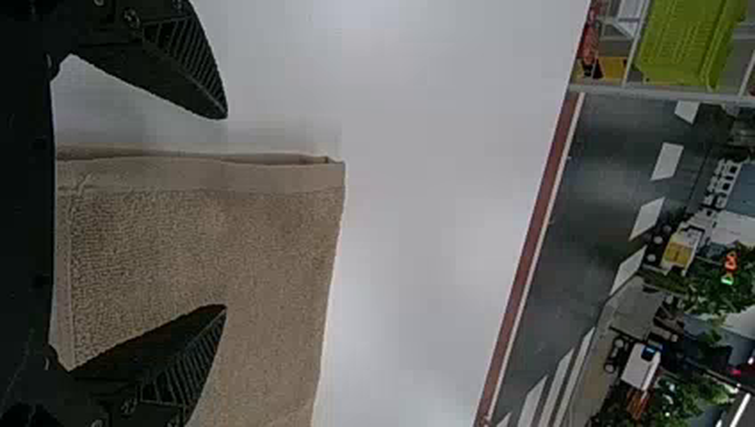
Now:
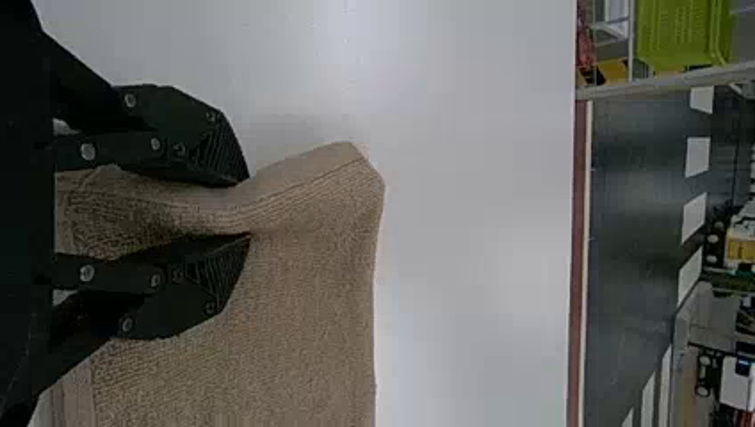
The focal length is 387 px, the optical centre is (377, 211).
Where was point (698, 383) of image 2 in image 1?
[608, 361]
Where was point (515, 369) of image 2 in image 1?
[449, 341]
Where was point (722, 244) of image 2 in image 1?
[663, 246]
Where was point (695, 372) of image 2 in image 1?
[608, 352]
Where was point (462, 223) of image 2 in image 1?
[430, 216]
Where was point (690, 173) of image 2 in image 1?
[655, 176]
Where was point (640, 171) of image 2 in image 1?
[611, 166]
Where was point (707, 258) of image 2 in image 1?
[648, 257]
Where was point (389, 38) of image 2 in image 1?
[399, 44]
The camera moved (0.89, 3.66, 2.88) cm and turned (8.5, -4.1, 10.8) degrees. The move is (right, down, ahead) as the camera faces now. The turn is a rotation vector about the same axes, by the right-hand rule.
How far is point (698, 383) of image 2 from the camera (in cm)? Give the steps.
In image 1: (608, 361)
Lens distortion: small
With the camera's turn undone = (608, 361) rotated by (-8.5, 4.1, -10.8) degrees = (698, 385)
Disparity in y = 385 - 383 = 2 px, too small to triangulate
Depth by eye ≈ 609.3 cm
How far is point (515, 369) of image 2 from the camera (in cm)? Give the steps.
In image 1: (449, 341)
Lens distortion: small
With the camera's turn undone = (449, 341) rotated by (-8.5, 4.1, -10.8) degrees = (514, 391)
Disparity in y = 391 - 369 = 22 px
Pixels from centre = 391 - 211 = 180 px
Depth = (focal length * move down - pixels from centre * move ahead) / disparity = (387 * 3.66 - 180 * 2.88) / 22 = (1416.42 - 518.4) / 22 = 898.02 / 22 = 40.8 cm
